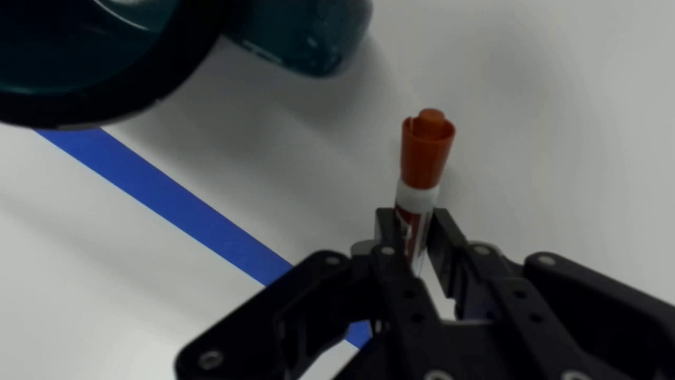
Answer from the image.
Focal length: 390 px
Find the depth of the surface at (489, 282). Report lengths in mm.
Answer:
The estimated depth of the surface at (489, 282) from the camera is 103 mm.
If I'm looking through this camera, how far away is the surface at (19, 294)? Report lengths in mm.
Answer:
In this image, the depth of the surface at (19, 294) is roughly 243 mm.
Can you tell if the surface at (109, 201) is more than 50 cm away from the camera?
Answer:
No.
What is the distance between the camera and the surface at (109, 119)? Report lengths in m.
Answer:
The surface at (109, 119) lies at roughly 0.100 m from the camera.
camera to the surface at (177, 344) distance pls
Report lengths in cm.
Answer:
The camera is separated from the surface at (177, 344) by 26.1 cm.
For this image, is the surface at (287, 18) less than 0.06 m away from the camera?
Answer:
No.
